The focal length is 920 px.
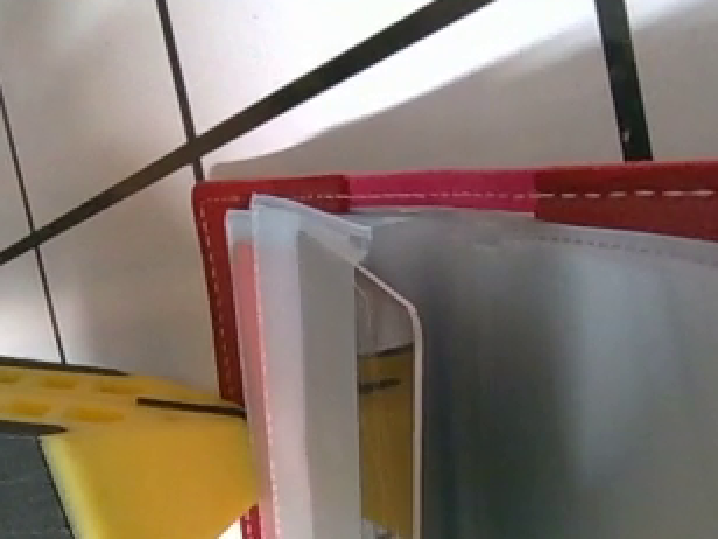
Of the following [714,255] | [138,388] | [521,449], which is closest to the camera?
[714,255]

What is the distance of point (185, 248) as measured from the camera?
0.642 ft

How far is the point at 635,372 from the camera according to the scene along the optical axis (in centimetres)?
10.0

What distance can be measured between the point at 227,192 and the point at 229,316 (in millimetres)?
24

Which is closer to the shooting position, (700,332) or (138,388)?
(700,332)

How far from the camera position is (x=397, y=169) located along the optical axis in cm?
13.9

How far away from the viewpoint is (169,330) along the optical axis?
0.21 meters

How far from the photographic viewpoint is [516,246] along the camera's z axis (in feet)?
0.38

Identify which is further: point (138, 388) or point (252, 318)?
point (138, 388)

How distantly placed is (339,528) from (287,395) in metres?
0.02

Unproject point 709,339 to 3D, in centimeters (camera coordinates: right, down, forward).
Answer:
(3.6, 0.7, 9.2)

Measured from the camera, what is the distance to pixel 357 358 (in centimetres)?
12.2

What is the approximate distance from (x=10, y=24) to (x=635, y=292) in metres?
0.20

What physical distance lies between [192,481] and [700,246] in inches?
3.94

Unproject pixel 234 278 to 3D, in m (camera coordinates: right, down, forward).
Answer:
(-0.022, 0.002, 0.163)

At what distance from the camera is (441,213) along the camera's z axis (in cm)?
12.8

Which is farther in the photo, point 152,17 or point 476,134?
point 152,17

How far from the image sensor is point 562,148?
0.11 m

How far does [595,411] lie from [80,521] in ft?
0.28

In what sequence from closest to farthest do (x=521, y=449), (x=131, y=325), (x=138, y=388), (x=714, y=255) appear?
(x=714, y=255), (x=521, y=449), (x=138, y=388), (x=131, y=325)

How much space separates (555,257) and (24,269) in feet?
0.68

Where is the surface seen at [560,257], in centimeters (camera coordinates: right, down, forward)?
(2.4, -0.1, 10.9)

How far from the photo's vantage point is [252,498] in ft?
0.55
